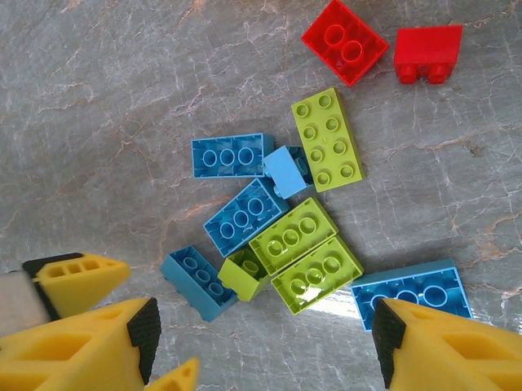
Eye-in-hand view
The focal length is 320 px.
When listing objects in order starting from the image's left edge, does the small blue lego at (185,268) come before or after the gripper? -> before
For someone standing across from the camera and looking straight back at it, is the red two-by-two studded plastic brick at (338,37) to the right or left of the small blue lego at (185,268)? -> left
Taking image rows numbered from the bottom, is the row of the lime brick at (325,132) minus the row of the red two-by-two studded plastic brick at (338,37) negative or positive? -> negative
